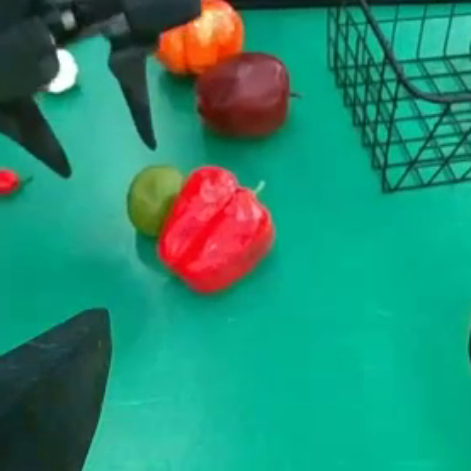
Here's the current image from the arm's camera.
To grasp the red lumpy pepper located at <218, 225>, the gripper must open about 0.072 m.
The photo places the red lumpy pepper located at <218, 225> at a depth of 0.352 m.
